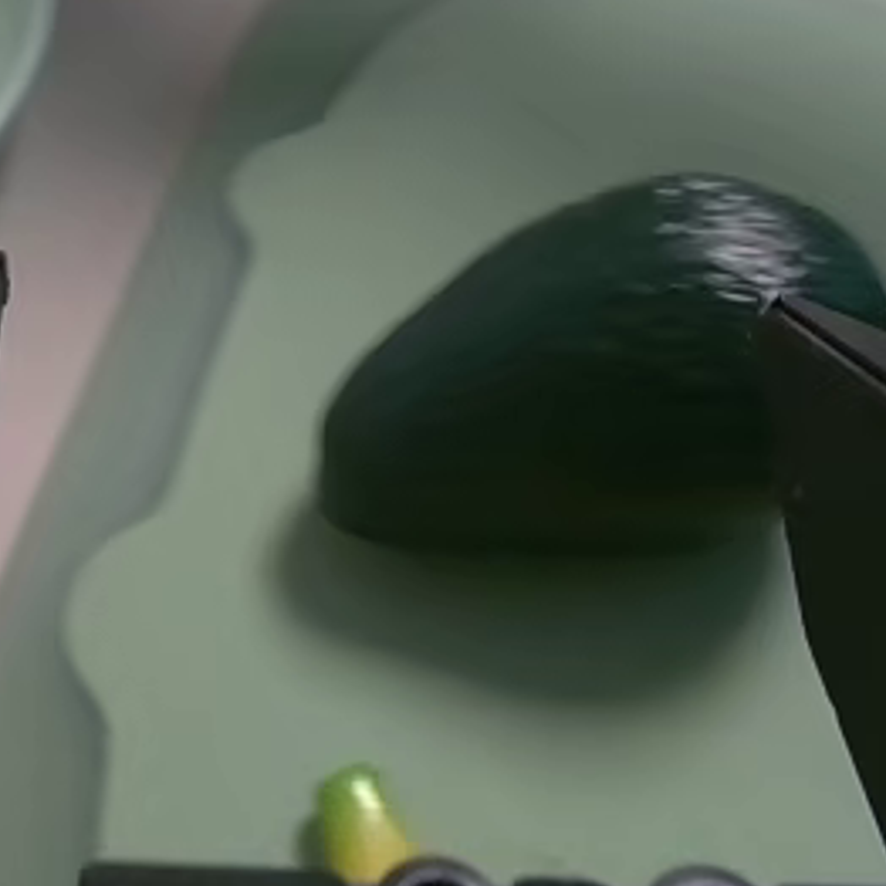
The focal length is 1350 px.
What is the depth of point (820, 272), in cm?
20.0
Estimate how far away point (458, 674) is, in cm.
21.9
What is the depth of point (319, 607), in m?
0.227
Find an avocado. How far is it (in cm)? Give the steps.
Location: (610, 366)
Endpoints: (607, 191), (607, 552)
Apparent span = 552 - 191 = 361 px
True span ~ 5.7 cm
Depth = focal length * true span / apparent span = 1350 * 5.7 / 361 = 21.3 cm
